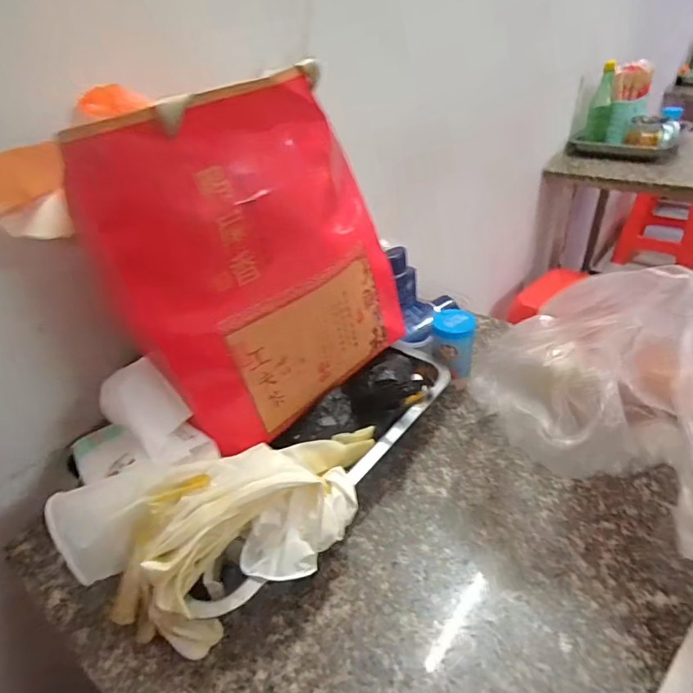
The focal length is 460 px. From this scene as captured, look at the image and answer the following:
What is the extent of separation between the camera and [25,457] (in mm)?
452

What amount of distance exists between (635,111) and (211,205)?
1429mm

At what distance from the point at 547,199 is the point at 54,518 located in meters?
1.43

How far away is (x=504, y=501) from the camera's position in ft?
1.41

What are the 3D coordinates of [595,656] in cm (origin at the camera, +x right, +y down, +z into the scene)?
(17.4, 21.6, 32.2)

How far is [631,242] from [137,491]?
2588 mm

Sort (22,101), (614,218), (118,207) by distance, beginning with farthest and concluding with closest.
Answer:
(614,218) → (22,101) → (118,207)

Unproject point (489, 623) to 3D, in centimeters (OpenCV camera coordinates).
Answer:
(10.7, 20.7, 34.5)

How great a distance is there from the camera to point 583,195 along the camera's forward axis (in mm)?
1680

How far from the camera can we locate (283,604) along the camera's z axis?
0.37 metres

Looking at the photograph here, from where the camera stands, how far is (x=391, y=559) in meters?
0.39

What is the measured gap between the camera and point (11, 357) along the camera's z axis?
0.45 m

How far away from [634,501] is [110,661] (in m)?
0.45

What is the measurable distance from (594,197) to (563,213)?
390 mm

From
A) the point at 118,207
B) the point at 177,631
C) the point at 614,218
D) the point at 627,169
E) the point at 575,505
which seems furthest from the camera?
the point at 614,218

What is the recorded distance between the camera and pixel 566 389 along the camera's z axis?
35.1 cm

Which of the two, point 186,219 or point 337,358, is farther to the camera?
point 337,358

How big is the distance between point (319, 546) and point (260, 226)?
247 millimetres

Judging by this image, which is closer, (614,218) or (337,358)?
(337,358)

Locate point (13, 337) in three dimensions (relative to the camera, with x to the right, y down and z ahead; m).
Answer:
(-0.323, -0.009, 0.447)

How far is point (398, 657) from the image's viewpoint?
331mm

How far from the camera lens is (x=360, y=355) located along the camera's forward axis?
471 millimetres

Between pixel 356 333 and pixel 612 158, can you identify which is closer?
pixel 356 333
